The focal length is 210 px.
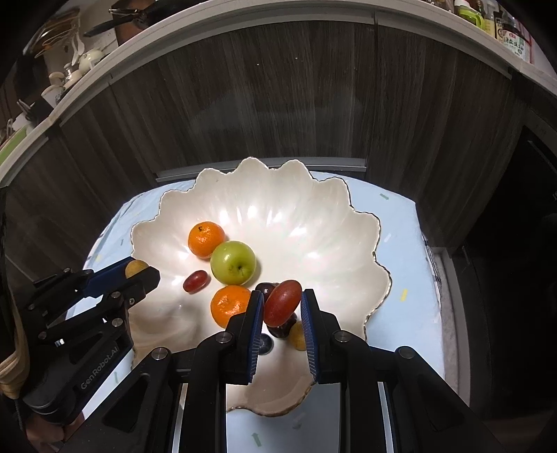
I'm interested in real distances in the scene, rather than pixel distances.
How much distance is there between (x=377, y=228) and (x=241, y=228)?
0.175m

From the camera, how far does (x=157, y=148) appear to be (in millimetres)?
470

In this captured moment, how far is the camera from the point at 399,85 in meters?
0.287

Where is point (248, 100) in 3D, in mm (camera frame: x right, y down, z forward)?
(-68, -283, 368)

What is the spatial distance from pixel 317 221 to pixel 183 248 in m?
0.179

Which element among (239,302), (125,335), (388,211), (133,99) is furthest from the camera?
(133,99)

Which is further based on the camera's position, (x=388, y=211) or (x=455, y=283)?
(x=455, y=283)

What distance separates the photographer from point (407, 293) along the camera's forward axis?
0.669 ft

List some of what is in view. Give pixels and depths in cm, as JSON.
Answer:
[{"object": "red grape", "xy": [282, 302], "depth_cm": 11.8}]

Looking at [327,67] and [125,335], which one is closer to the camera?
[125,335]

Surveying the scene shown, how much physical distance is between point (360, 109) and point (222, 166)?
0.349 metres

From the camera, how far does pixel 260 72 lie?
1.034 ft

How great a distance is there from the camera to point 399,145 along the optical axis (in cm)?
39.9

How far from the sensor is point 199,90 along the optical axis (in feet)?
1.136

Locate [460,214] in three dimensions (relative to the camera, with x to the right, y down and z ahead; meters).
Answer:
(0.575, -0.081, 0.511)

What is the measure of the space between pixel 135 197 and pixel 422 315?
54.1 centimetres

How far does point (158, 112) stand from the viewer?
0.382 m

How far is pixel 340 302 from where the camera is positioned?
7.74 inches
